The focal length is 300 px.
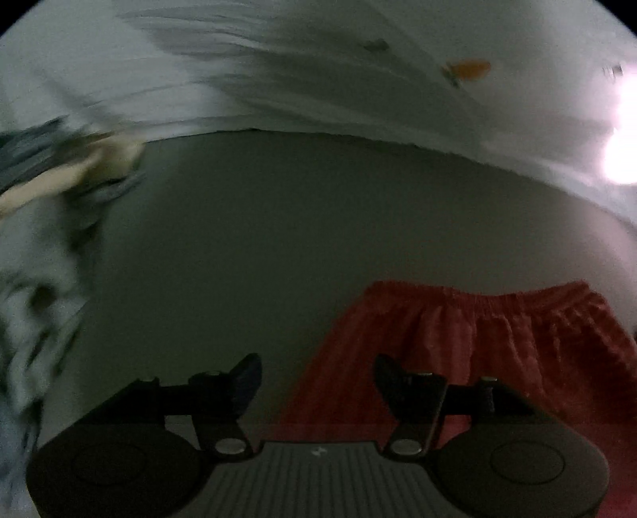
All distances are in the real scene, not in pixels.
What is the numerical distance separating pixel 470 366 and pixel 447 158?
0.310 m

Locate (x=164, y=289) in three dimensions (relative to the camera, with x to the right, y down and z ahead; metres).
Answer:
(-0.138, 0.002, 0.242)

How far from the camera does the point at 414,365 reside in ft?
0.679

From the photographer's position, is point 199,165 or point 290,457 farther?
point 199,165

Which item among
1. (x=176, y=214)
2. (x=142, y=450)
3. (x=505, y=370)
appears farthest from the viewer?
(x=176, y=214)

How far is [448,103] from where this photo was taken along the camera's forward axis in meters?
0.319

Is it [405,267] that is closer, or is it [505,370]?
[505,370]

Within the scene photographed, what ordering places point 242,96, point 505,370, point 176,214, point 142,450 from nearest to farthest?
1. point 142,450
2. point 505,370
3. point 176,214
4. point 242,96

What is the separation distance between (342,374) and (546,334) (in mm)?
203

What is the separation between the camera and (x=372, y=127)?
376 mm

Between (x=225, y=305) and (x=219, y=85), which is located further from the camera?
(x=219, y=85)

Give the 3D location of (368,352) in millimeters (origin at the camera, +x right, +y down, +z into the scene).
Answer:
(37, 48, 215)

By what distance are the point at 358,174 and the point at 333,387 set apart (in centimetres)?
25.1

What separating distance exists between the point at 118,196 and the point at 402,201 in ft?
1.183

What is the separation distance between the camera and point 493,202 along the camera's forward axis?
329mm

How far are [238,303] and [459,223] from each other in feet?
0.808

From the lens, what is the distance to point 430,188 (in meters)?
0.332

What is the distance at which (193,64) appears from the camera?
1.026 ft

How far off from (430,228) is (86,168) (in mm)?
391

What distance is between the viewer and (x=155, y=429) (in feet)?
0.200

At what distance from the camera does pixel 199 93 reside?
353 mm

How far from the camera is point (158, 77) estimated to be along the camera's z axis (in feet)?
1.053

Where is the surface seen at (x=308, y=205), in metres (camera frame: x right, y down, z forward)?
(-0.011, -0.086, 0.304)
